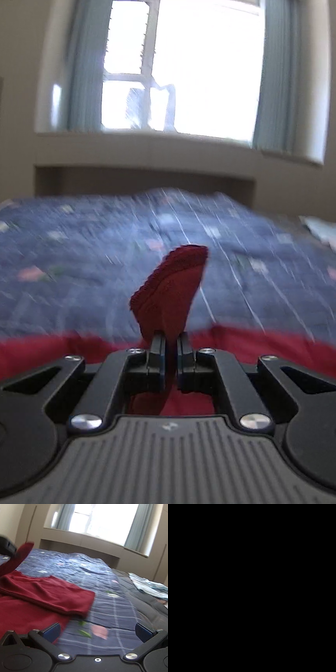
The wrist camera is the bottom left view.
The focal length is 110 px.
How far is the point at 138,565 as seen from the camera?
5.895ft

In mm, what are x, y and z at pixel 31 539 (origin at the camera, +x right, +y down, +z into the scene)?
(-937, -842, 1731)

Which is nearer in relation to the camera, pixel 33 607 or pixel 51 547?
pixel 33 607

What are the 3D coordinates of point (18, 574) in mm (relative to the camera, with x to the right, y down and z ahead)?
(-281, -59, 431)

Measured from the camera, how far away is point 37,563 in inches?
27.44

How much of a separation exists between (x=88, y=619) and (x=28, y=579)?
0.28 m

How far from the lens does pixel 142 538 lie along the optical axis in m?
2.01

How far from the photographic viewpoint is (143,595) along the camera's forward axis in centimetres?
69.9

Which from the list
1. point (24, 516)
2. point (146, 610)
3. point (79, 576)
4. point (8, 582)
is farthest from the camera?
point (24, 516)

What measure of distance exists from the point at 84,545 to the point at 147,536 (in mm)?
1310

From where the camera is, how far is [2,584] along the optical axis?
1.000ft

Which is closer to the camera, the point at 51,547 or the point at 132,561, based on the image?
the point at 132,561

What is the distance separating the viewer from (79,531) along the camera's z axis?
221.7 cm

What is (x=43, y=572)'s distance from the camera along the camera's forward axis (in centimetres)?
55.1

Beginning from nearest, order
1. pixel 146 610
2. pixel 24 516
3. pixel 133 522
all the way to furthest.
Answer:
pixel 146 610 → pixel 24 516 → pixel 133 522

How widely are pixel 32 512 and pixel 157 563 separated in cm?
239.3

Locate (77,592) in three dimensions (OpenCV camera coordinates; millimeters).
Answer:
(-21, 14, 371)

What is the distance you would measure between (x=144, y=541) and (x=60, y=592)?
2.29 meters

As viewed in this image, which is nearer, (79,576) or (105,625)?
(105,625)

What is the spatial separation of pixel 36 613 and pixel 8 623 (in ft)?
0.23

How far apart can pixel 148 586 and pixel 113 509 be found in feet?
6.34

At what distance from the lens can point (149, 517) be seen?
179.3 centimetres

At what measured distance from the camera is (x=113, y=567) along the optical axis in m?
1.90
